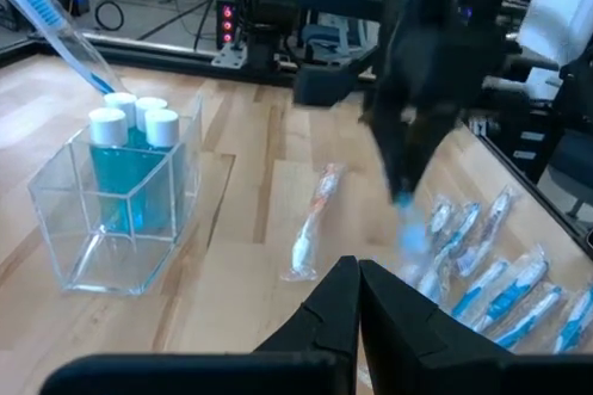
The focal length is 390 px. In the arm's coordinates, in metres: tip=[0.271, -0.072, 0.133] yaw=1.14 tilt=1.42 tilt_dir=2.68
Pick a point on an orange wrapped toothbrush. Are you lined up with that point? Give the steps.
Orange wrapped toothbrush: pixel (310, 227)
Going straight down, the gripper lands: below the picture
Error right in the picture ≈ 0.003 m
Error up in the picture ≈ 0.221 m
Picture right, in the arm's axes = (cos(yaw), sin(yaw)) = (cos(1.14), sin(1.14)) = (0.418, 0.909)
Picture up, in the arm's axes = (-sin(yaw), cos(yaw)) = (-0.909, 0.418)
Move = error right · picture right + error up · picture up = 0.003 · (0.418, 0.909) + 0.221 · (-0.909, 0.418) = (-0.200, 0.095) m
Target = tip + move = (0.271, -0.072) + (-0.200, 0.095) = (0.071, 0.023) m
Length of the move = √((-0.200)² + 0.095²) = 0.221 m
Lined up (within 0.02 m)? 0.221 ≥ 0.02, so no
